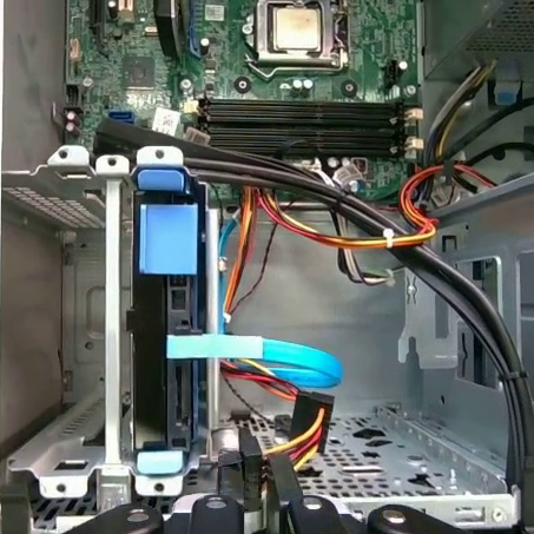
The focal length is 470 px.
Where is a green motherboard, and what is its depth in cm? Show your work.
Position in the image: (118, 70)
Endpoints: (66, 73), (417, 73)
Span in the image = 417 - 66 = 351 px
Physical span ≈ 24.5 cm
Distance = focal length × physical span / span in the image = 470 × 24.5 / 351 = 32.8 cm
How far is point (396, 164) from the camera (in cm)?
32.5
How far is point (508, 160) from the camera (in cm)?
33.9
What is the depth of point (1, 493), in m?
0.159
